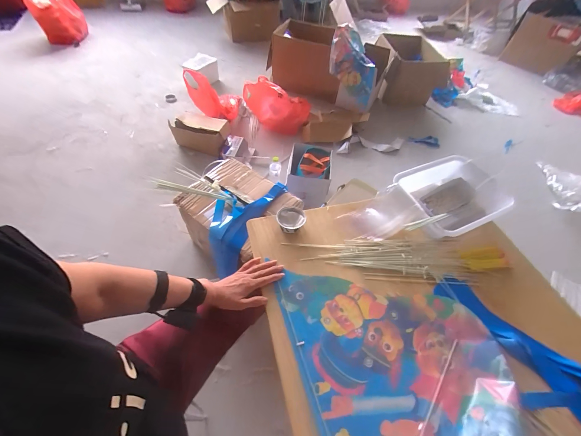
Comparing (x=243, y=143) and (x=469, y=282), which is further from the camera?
(x=243, y=143)

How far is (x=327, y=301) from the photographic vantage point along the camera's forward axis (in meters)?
0.642

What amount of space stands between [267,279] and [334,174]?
4.286 ft

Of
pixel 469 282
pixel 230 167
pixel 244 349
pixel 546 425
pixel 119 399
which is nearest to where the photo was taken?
pixel 119 399

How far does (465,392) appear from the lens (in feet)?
1.781

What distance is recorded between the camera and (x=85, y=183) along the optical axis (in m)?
1.633

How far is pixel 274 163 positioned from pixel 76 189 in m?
1.273

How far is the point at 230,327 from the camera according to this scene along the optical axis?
0.651 meters

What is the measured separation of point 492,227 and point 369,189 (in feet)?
1.919

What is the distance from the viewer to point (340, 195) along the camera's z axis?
1.312m

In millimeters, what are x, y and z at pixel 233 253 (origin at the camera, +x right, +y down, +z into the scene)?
(-215, 136, 983)

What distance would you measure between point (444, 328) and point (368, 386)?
0.778ft

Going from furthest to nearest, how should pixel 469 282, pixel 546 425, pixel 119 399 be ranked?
pixel 469 282
pixel 546 425
pixel 119 399

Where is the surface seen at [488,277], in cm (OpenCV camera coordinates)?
(54.7, 16.3, 71.3)

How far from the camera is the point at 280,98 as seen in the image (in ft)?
6.139

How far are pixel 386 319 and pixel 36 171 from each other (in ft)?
7.006

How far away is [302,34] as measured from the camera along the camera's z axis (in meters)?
2.061

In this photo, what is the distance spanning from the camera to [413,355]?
59.1 centimetres

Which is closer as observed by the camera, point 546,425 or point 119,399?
point 119,399

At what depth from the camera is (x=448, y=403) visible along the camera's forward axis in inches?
20.96

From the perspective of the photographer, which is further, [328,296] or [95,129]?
[95,129]

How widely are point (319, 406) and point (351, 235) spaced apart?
0.426 meters

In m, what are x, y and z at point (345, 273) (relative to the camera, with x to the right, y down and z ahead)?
(0.146, 0.149, 0.693)
